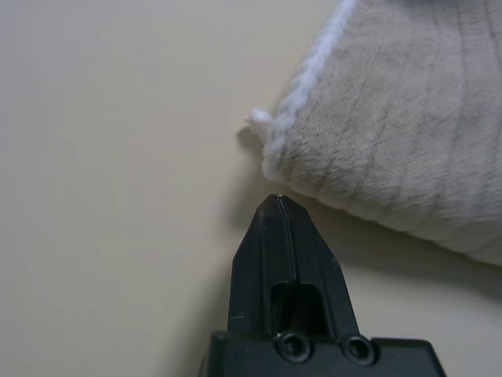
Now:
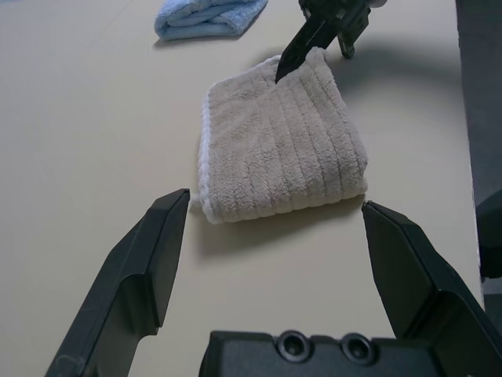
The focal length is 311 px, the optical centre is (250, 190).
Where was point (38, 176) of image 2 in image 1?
out of view
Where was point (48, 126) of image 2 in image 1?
out of view
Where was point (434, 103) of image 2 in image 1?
out of view
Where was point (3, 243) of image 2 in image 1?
out of view
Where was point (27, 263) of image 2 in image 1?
out of view
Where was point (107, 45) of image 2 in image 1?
out of view
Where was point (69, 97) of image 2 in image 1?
out of view
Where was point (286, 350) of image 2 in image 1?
on the gripper
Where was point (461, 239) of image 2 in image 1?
out of view
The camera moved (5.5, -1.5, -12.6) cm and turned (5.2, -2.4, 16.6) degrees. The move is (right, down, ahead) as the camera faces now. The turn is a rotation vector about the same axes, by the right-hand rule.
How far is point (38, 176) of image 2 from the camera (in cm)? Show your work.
Match in image 1: out of view, so can't triangulate
Depth by eye ≈ 37.5 cm
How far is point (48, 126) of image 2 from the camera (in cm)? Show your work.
Match in image 1: out of view, so can't triangulate
Depth by eye ≈ 41.8 cm
